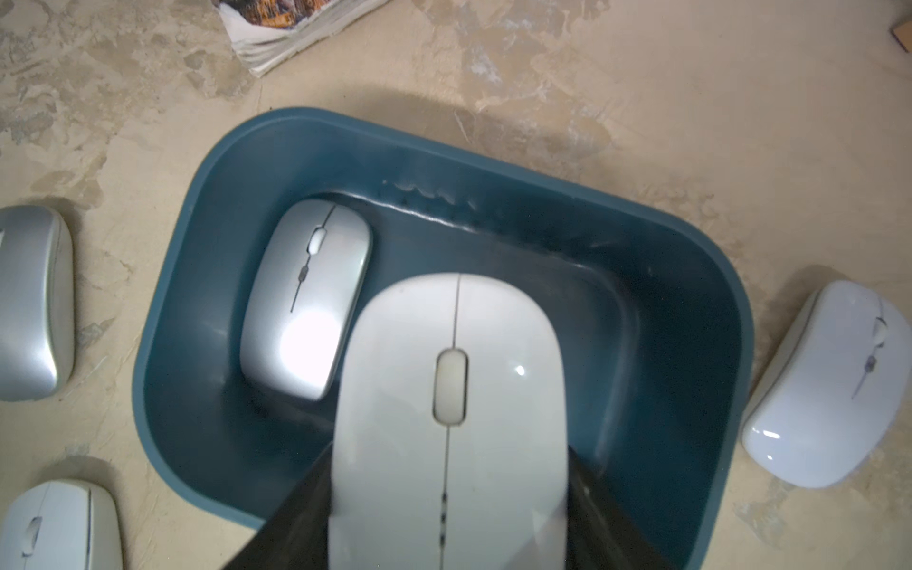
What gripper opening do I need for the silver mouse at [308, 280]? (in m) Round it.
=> roughly 0.06 m
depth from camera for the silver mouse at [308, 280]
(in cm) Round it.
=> Around 18 cm.
